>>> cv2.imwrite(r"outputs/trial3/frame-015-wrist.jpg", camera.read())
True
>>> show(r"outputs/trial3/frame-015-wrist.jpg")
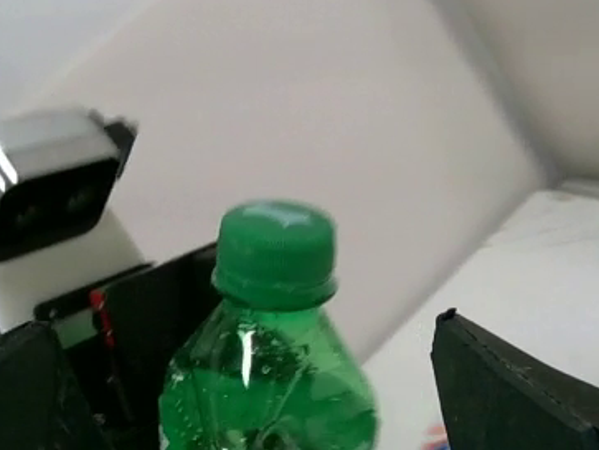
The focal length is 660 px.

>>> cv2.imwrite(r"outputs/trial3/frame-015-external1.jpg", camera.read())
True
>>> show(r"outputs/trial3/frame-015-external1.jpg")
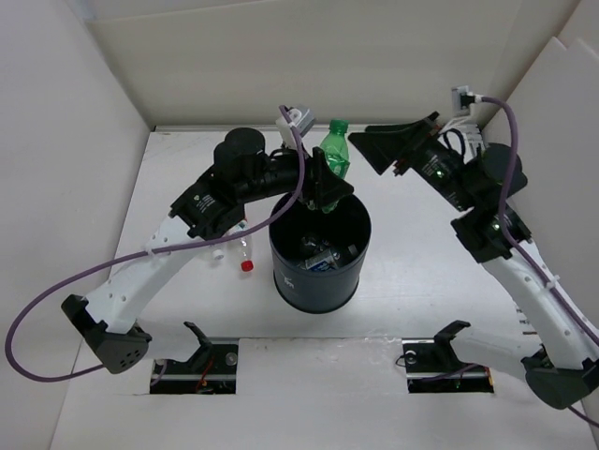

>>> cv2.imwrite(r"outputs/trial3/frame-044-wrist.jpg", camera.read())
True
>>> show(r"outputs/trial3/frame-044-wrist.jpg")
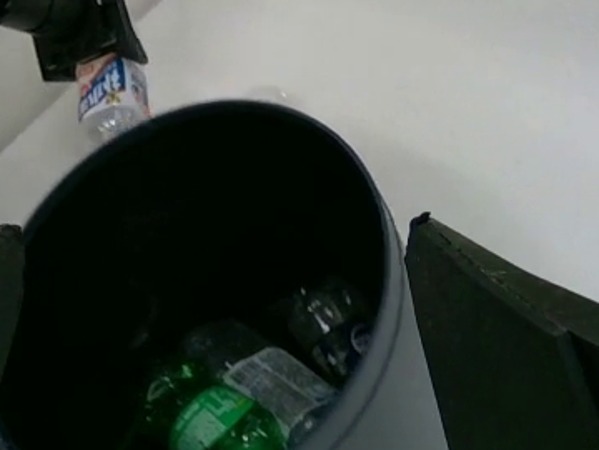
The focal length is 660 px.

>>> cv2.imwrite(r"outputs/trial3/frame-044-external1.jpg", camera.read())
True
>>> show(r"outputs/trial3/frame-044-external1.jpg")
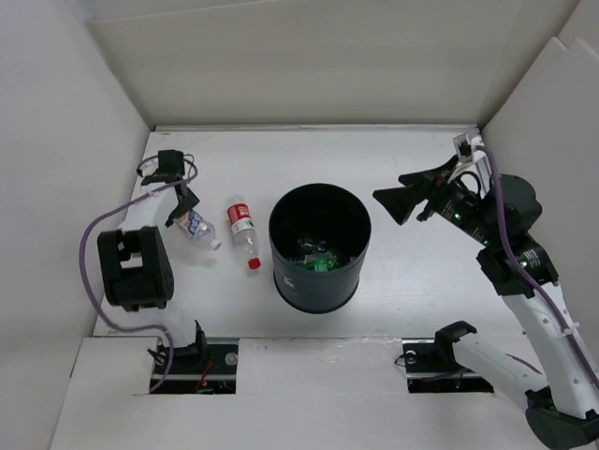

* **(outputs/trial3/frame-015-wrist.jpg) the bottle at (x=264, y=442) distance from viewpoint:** 16.7cm
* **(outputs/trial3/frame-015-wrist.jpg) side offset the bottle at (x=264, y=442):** right by 0.5cm
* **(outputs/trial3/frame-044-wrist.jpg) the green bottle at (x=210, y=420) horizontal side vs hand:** left
